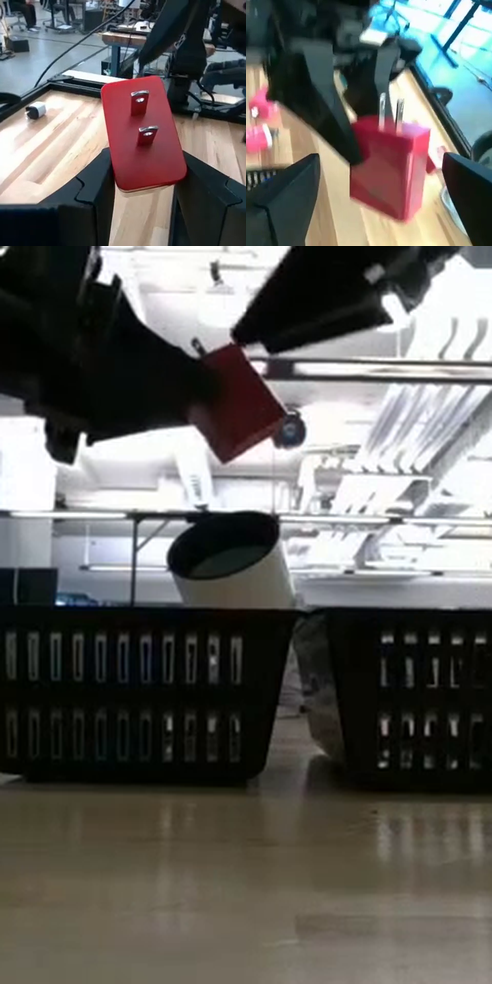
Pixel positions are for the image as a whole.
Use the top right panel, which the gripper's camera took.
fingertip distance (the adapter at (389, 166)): 19 mm
